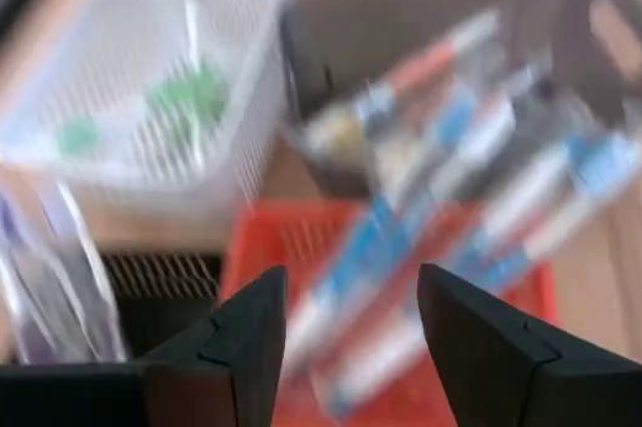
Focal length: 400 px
For the next grasp on the white basket at column 121, row 48, shift left or shift right?
left

How far ahead of the fingertips is the white basket at column 121, row 48, measured along the gripper's pointing direction, in inches?
9.3 inches

Along the hand's up/down axis, how far is the white basket at column 121, row 48 from the gripper's pointing line, in inches?
up by 2.6 inches

